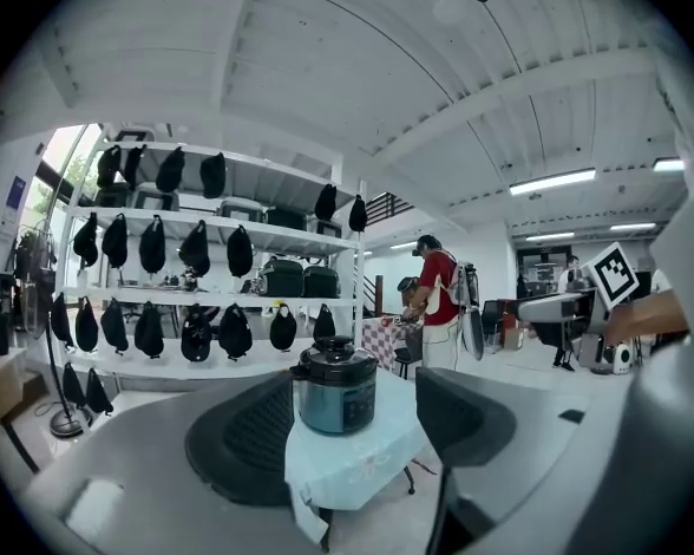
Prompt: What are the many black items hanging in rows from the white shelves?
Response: Black bags

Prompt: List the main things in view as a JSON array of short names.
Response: ["pressure cooker", "small table with light blue cloth", "white shelving unit", "black hanging bags", "dark cases", "person in red shirt", "checkered cloth", "standing fan", "ceiling lights", "black and white marker"]

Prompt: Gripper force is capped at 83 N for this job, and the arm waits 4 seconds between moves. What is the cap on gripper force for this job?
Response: 83 N

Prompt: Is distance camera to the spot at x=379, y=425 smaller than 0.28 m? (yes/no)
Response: No

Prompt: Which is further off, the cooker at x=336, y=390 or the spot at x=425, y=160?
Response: The spot at x=425, y=160

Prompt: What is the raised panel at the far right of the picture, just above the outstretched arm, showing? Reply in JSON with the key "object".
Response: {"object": "black and white square marker"}

